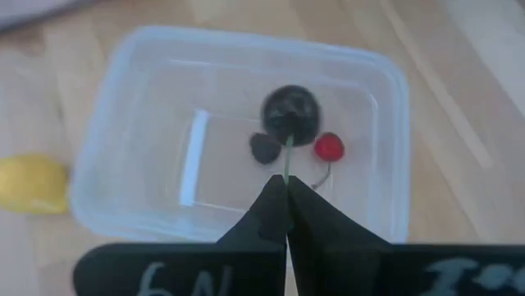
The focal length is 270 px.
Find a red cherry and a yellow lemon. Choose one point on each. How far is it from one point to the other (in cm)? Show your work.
Red cherry: pixel (329, 146), depth ≈ 20.6 cm
Yellow lemon: pixel (34, 175), depth ≈ 18.6 cm
Gap in the image plane ≈ 21.5 cm
Depth gap = 20.6 - 18.6 = 2.0 cm
Straight-line distance = sqrt(gap in the image plane^2 + depth gap^2) = sqrt(21.5^2 + 2.0^2) = 21.6 cm
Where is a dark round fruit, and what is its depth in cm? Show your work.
Pixel: (265, 146)
Edge pixels: (252, 136), (275, 160)
Size in pixels = sqrt((275 - 252)^2 + (160 - 136)^2) = 33 px
Actual size ≈ 2.7 cm
Depth = focal length * actual size / size in pixels = 270 * 2.7 / 33 = 22.1 cm
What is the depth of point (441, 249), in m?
0.03
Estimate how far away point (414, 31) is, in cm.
24.7
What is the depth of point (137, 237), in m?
0.20
